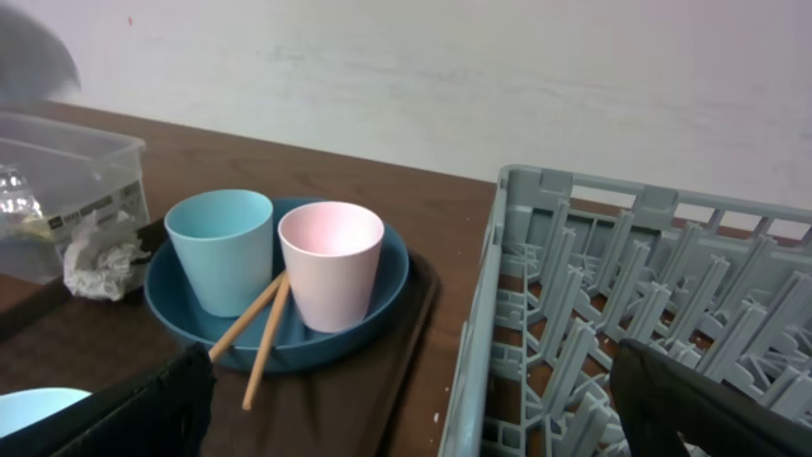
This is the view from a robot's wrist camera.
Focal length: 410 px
Q: Distance-wise, which is closer to the fingertips: the dark-blue dish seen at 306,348 or the light-blue cup seen at 218,222? Answer in a sentence.
A: My pick is the dark-blue dish.
Q: how far do the fingers have to go forward to get to the pink cup seen at 331,230
I need it in centimeters. Tell me briefly.
A: 22.5 cm forward.
Q: How far is the pink cup seen at 331,230 displaced sideways from the gripper fingers, in centimeters? Tell me briefly.
A: Something like 5.7 cm to the left.
